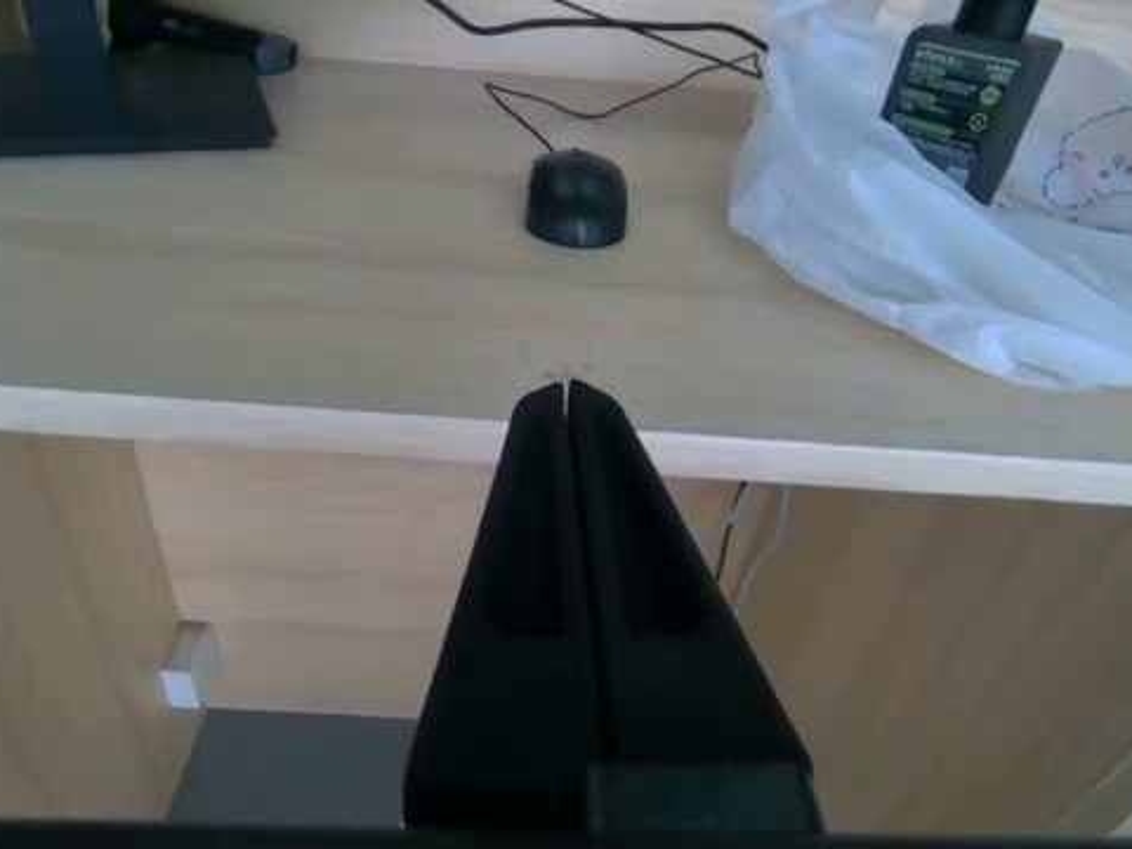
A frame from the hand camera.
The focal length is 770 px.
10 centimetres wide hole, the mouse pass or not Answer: yes
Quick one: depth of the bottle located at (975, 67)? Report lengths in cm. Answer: 37.8 centimetres
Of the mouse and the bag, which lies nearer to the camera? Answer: the bag
